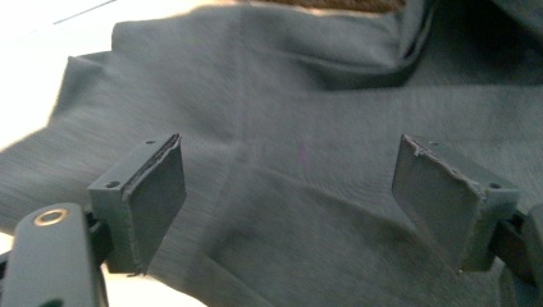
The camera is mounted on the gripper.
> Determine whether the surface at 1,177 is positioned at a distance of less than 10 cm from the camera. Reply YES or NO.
NO.
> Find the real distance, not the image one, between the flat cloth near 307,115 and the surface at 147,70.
14.4 cm.
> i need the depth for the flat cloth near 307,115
21.1 cm.
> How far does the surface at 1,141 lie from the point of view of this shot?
20.6 cm.
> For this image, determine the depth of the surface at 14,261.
5.4 cm.
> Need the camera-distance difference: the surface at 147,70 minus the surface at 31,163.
4.5 cm.
